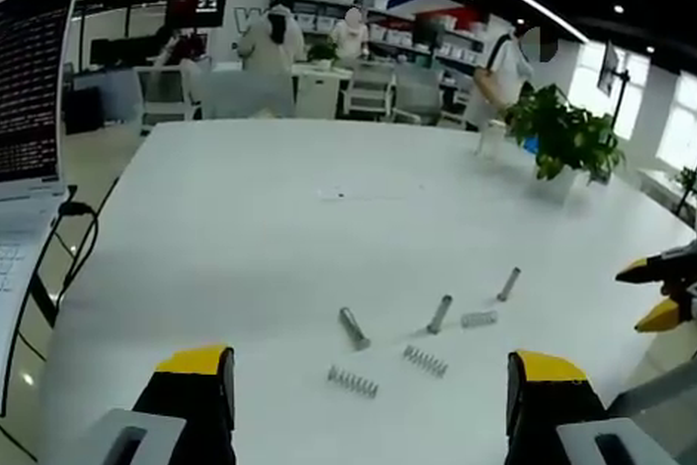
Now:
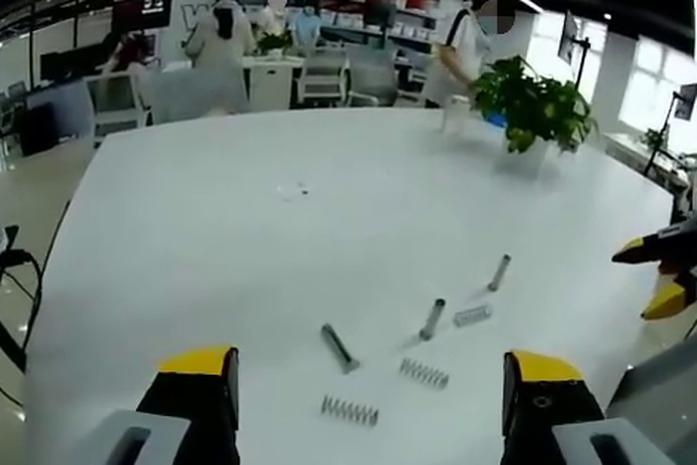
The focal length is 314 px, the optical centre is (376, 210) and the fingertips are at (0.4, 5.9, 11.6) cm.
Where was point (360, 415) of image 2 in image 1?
[362, 387]
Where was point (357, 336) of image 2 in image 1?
[371, 321]
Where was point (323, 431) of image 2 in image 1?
[326, 398]
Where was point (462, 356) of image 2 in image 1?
[465, 351]
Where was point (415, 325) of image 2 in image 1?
[424, 319]
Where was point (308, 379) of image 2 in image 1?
[319, 351]
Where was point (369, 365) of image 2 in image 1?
[376, 346]
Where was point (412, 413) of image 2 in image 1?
[412, 395]
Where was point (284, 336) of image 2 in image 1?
[304, 313]
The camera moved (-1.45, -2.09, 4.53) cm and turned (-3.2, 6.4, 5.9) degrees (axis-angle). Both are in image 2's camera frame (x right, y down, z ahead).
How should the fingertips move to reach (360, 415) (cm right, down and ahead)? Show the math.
In image 1: (362, 387)
Lens distortion: too large to triangulate
Estimated depth ≈ 24.4 cm
Right of the camera ≈ -1.5 cm
Down from the camera ≈ 18.8 cm
From the fingertips = (right, down, depth) − fingertips = (-1.5, 18.8, 24.4) − (0.4, 5.9, 11.6) = (-1.9, 12.9, 12.8) cm
Between the fingers? no
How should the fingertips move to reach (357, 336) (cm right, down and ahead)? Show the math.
In image 1: (371, 321)
Lens distortion: too large to triangulate
Estimated depth ≈ 32.5 cm
Right of the camera ≈ -2.1 cm
Down from the camera ≈ 13.8 cm
From the fingertips = (right, down, depth) − fingertips = (-2.1, 13.8, 32.5) − (0.4, 5.9, 11.6) = (-2.5, 7.9, 20.9) cm
Between the fingers? no
